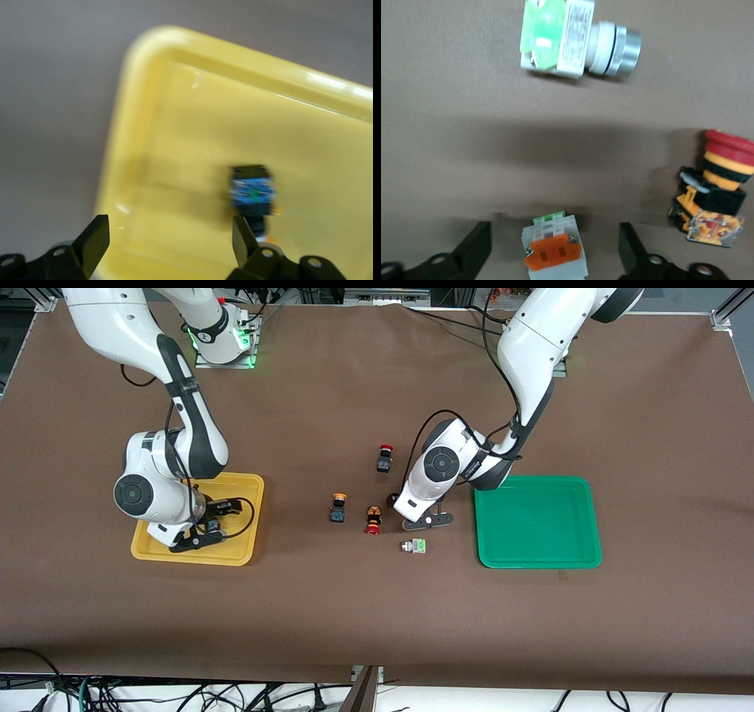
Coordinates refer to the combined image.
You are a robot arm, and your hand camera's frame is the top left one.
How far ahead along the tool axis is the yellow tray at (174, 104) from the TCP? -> 5.3 centimeters.
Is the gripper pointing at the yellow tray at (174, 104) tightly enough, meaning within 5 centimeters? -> No.
